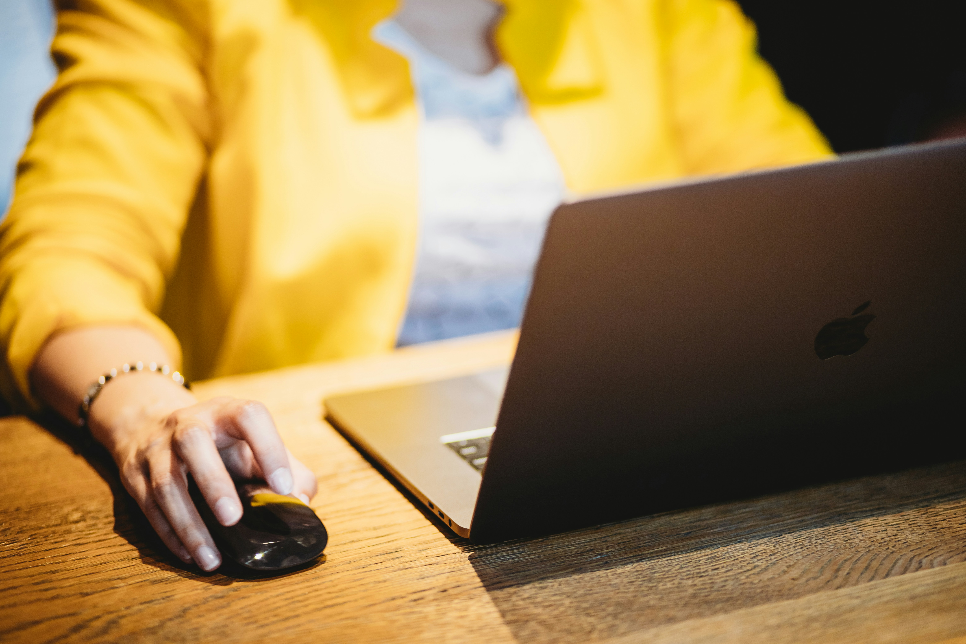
Before I go further, how long is the black beaded bracelet at (115, 374)?
3 inches

Can you see whether the black beaded bracelet at (115, 374) or the computer mouse at (267, 529) is farther from the camera?
A) the black beaded bracelet B) the computer mouse
A)

